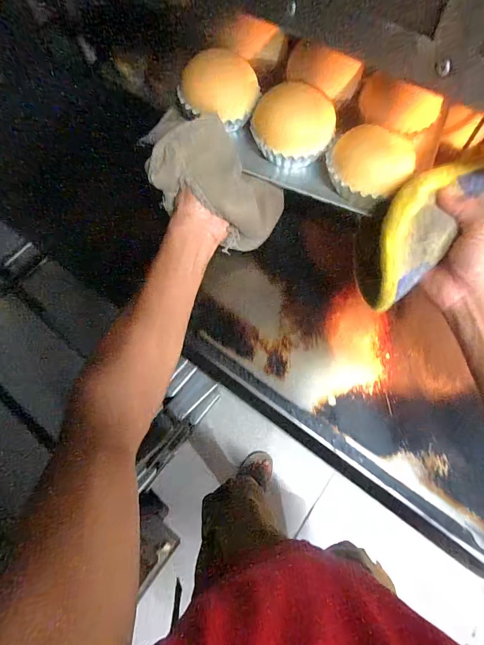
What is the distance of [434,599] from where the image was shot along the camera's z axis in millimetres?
1076

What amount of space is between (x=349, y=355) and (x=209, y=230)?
0.237 metres

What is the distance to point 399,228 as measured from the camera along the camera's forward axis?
334mm

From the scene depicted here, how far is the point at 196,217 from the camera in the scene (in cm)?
38.6

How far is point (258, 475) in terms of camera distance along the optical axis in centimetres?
123.5

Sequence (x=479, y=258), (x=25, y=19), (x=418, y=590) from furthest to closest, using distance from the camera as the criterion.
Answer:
(x=418, y=590), (x=25, y=19), (x=479, y=258)

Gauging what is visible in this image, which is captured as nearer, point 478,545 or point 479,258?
point 479,258

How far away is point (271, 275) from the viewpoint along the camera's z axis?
48.4 cm

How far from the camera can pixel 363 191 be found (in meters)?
0.366

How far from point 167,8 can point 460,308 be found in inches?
30.43

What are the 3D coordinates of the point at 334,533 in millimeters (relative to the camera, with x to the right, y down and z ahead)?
(317, 722, 1169)

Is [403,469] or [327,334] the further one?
[327,334]

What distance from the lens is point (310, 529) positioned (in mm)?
1191

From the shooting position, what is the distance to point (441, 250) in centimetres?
34.4

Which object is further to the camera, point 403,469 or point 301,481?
point 301,481

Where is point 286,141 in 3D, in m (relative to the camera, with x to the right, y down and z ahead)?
(0.049, -0.201, 0.381)

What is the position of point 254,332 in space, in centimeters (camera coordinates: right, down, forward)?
(1.7, 1.2, 44.9)

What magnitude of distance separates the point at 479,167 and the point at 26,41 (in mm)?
810

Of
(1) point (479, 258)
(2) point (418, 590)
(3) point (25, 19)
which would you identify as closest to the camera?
(1) point (479, 258)

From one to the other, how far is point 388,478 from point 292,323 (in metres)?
0.212

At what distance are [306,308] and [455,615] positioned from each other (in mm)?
1231

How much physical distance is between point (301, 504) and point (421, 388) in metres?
0.965

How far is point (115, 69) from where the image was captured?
2.378 ft
